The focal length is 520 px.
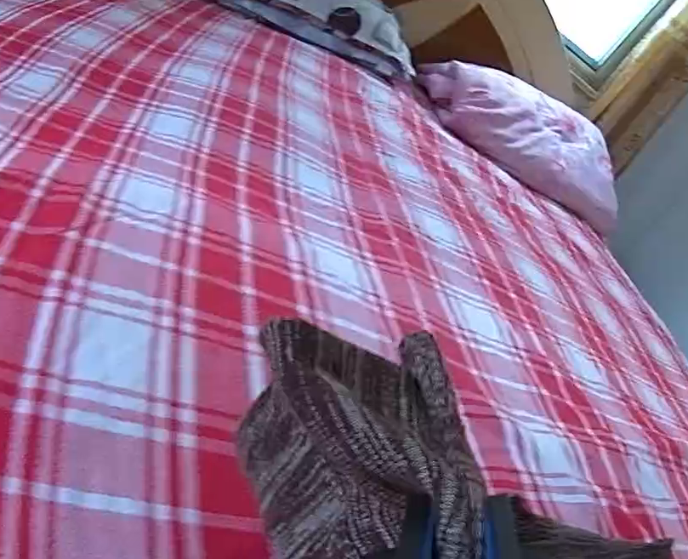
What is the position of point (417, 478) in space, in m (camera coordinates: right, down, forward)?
(0.016, 0.045, 0.112)

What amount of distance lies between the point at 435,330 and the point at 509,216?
507 mm

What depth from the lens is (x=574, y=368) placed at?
1.778ft

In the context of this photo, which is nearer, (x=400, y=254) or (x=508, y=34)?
(x=400, y=254)

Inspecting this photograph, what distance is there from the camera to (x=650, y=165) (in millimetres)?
1862

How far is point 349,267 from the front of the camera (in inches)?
17.97

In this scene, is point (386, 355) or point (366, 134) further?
point (366, 134)

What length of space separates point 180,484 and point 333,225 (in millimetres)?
324

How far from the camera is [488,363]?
45.2 centimetres

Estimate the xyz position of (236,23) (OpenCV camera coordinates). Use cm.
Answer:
(-24.4, -53.3, 98.1)

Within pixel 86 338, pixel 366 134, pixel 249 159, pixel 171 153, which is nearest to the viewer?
pixel 86 338

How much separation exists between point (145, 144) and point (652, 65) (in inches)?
67.49

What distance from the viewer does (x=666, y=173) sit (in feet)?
6.215

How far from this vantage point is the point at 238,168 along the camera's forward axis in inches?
19.80

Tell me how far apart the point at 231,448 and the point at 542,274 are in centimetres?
58.9

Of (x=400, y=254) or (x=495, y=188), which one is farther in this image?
(x=495, y=188)

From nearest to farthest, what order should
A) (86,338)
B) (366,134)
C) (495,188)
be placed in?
(86,338), (366,134), (495,188)

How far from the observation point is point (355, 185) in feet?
2.011

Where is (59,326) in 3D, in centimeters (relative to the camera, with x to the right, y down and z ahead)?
(-15.6, 1.7, 25.4)

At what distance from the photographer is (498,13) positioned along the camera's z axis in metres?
1.430

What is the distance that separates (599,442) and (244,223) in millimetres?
383

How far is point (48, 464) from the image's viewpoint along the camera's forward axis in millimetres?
195

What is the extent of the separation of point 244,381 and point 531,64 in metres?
1.594
